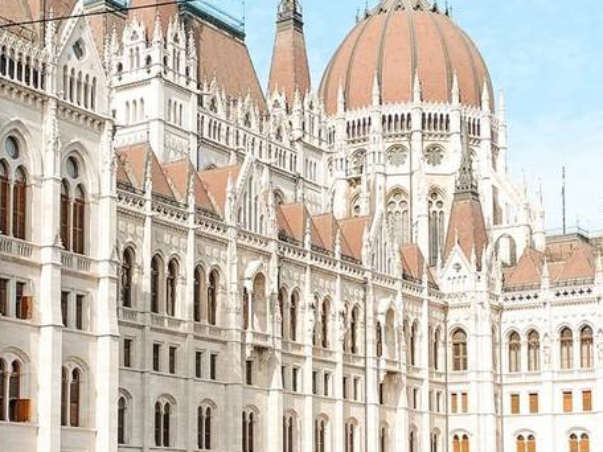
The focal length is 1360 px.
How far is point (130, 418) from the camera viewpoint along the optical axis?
199 feet

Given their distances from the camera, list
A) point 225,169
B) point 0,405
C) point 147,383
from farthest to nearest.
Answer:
point 225,169
point 147,383
point 0,405

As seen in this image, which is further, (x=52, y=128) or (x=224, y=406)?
(x=224, y=406)

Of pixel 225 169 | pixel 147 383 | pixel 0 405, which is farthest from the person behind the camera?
pixel 225 169

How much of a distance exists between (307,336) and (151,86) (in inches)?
673

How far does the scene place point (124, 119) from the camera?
79.4 metres

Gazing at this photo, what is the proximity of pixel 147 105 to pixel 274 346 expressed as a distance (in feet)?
55.3

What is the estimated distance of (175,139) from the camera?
7931cm

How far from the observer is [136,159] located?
66670mm

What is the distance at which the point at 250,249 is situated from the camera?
233 feet

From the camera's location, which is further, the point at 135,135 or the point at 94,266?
the point at 135,135

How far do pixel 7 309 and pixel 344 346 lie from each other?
3139cm

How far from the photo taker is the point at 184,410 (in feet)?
210

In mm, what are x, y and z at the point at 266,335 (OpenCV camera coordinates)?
(-1821, 5669, 70897)

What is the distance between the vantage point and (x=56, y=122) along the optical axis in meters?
53.7

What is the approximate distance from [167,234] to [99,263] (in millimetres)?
9086

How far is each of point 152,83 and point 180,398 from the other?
21783 millimetres

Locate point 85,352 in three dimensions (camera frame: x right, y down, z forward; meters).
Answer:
(-8.81, 5.15, 55.13)

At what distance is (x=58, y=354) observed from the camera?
52328 mm

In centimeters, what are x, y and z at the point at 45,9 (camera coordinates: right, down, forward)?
(-1068, -904, 5660)

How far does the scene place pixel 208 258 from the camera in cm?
6783

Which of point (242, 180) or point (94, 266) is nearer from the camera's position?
point (94, 266)

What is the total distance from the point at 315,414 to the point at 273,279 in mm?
8513
